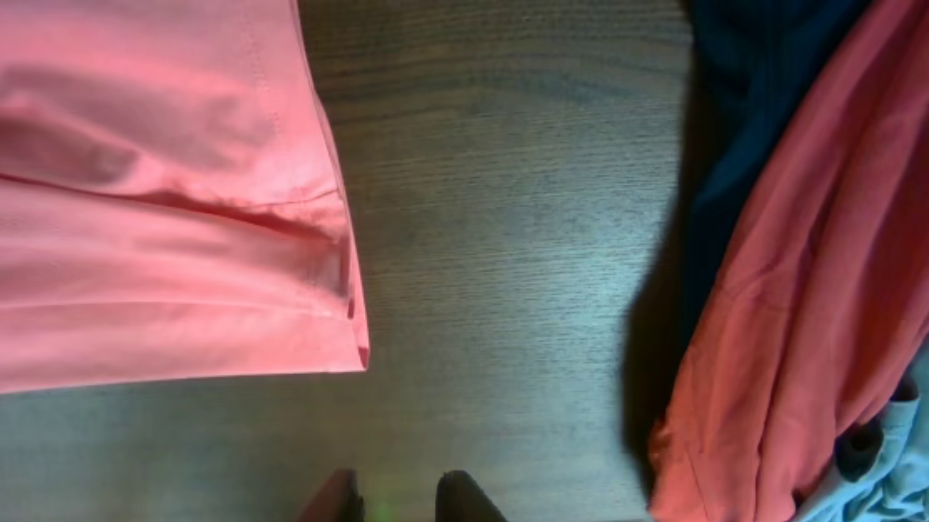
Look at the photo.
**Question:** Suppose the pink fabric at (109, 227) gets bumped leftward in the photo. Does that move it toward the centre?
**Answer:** no

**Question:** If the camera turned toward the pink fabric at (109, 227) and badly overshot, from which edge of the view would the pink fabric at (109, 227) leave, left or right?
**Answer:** right

